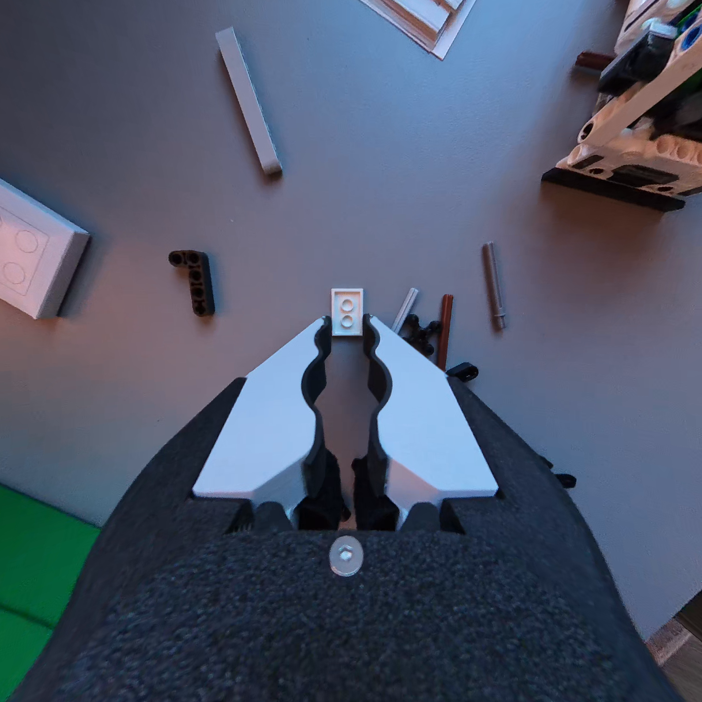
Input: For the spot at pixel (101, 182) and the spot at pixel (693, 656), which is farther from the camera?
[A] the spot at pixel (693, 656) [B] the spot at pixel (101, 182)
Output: [A]
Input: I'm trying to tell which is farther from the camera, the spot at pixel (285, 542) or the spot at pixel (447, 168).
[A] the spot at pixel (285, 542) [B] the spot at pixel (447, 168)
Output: [B]
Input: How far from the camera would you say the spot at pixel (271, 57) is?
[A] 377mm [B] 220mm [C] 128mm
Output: [C]
